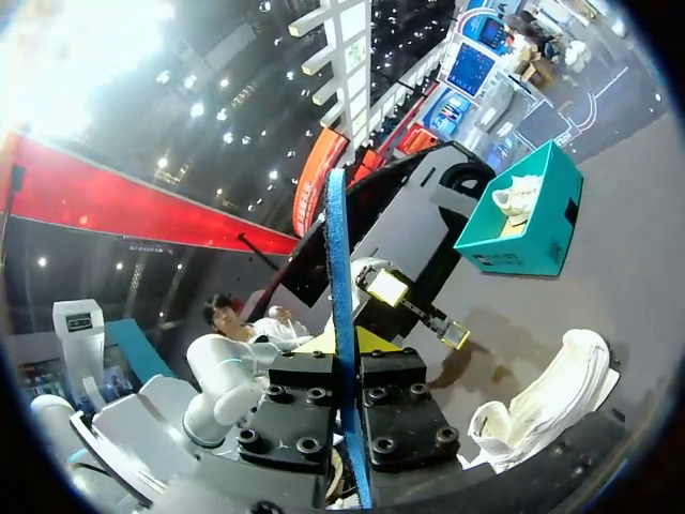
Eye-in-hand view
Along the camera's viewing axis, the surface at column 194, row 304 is 572.5 centimetres out.
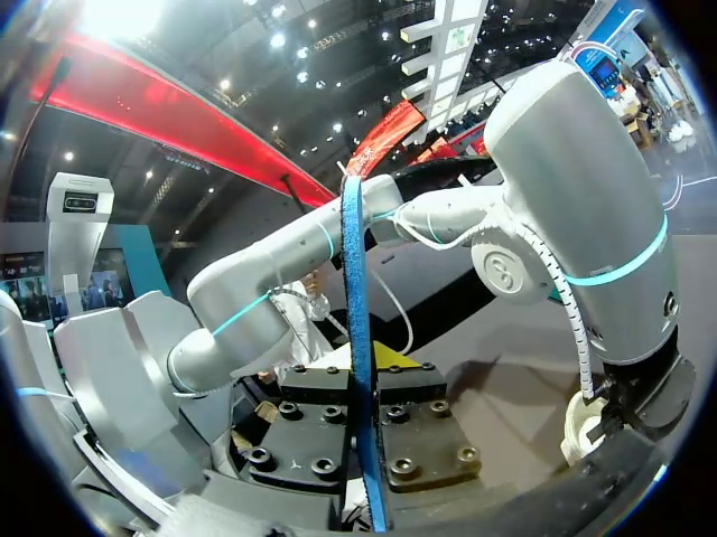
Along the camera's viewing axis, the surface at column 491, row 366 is 51.9 centimetres out.
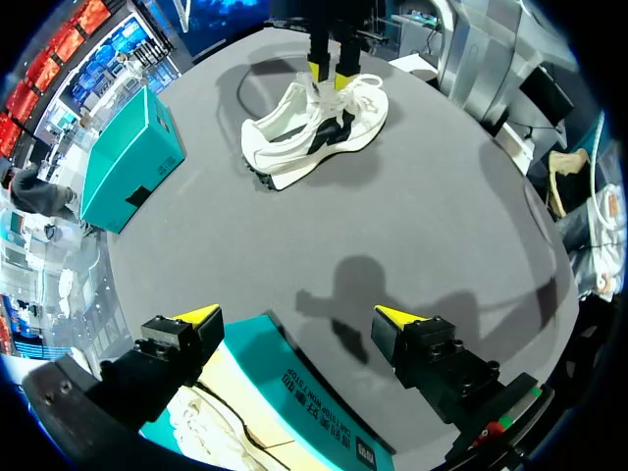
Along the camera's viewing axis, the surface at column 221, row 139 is 40.5 centimetres out.
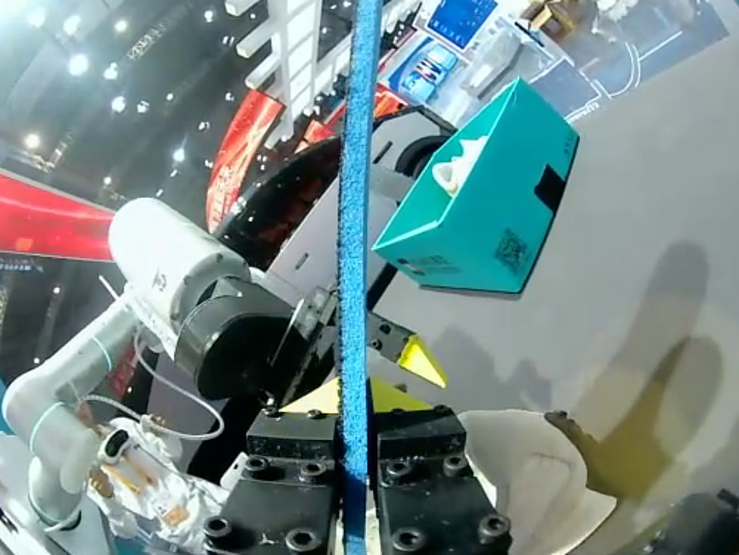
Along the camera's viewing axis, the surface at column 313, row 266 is 256.1 centimetres out.
